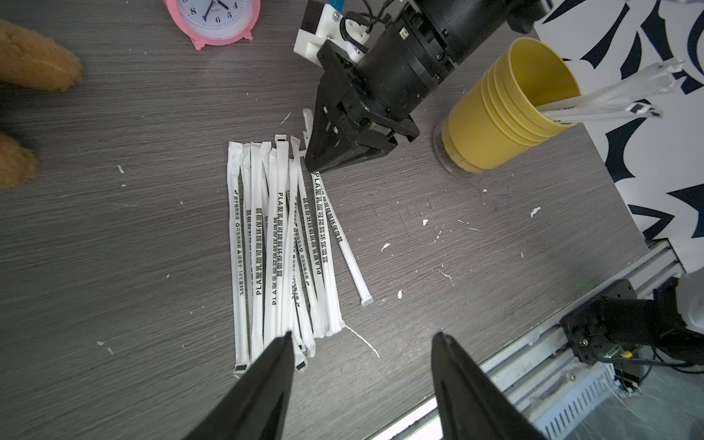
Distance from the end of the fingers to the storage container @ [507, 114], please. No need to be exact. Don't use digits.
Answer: Twenty-nine centimetres
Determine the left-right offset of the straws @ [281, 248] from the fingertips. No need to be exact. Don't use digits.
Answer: Nine centimetres left
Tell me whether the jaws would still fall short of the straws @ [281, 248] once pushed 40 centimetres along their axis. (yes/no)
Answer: No
